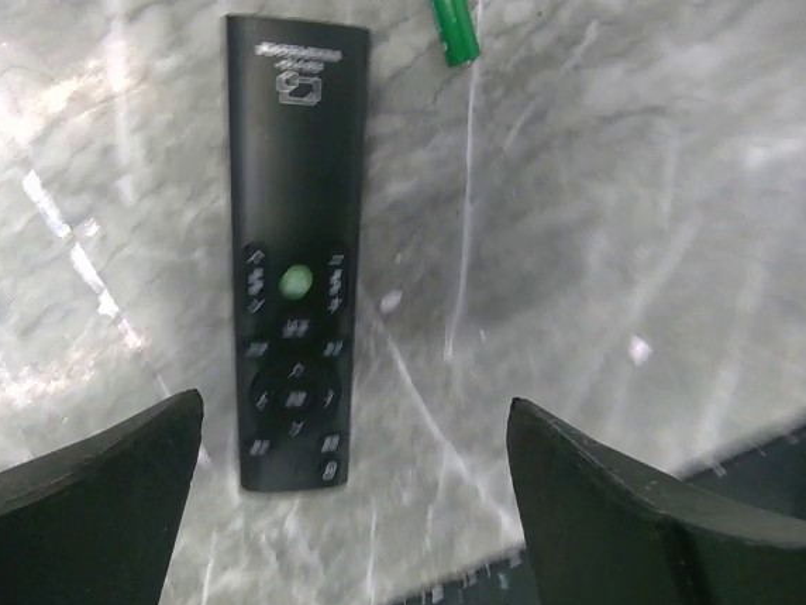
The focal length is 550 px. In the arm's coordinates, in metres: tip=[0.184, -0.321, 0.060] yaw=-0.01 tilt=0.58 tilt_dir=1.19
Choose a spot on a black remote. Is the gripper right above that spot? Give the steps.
Black remote: at (298, 74)
Spot straight below the gripper: (334, 360)
Error right in the image ≈ -0.009 m
Error up in the image ≈ 0.086 m
Image right, in the arm's axes = (cos(yaw), sin(yaw)) = (cos(-0.01), sin(-0.01)) = (1.000, -0.010)
Image up, in the arm's axes = (-sin(yaw), cos(yaw)) = (0.010, 1.000)
Move = error right · image right + error up · image up = -0.009 · (1.000, -0.010) + 0.086 · (0.010, 1.000) = (-0.008, 0.086) m
New position = tip + move = (0.184, -0.321) + (-0.008, 0.086) = (0.176, -0.235) m
Distance to move = √((-0.008)² + 0.086²) = 0.086 m
Lined up (within 0.02 m)? 0.086 ≥ 0.02, so no
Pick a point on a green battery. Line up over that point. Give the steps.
Green battery: at (454, 20)
Spot straight below the gripper: (334, 360)
Error right in the image ≈ 0.037 m
Error up in the image ≈ 0.101 m
Image right, in the arm's axes = (cos(yaw), sin(yaw)) = (cos(-0.01), sin(-0.01)) = (1.000, -0.010)
Image up, in the arm's axes = (-sin(yaw), cos(yaw)) = (0.010, 1.000)
Move = error right · image right + error up · image up = 0.037 · (1.000, -0.010) + 0.101 · (0.010, 1.000) = (0.038, 0.101) m
New position = tip + move = (0.184, -0.321) + (0.038, 0.101) = (0.222, -0.220) m
Distance to move = √(0.038² + 0.101²) = 0.108 m
Lined up to begin with (within 0.02 m)? 0.108 ≥ 0.02, so no
